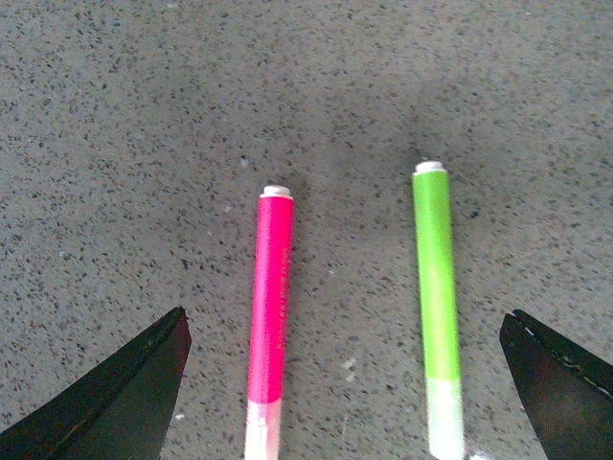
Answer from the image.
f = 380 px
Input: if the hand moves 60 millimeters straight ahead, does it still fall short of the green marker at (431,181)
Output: yes
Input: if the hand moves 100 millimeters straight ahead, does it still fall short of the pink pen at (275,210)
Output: no
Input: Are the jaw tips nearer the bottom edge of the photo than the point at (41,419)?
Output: no
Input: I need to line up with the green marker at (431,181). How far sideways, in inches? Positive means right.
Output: +1.8
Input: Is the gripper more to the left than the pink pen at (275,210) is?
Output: no
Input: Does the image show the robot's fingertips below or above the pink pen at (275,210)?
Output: below
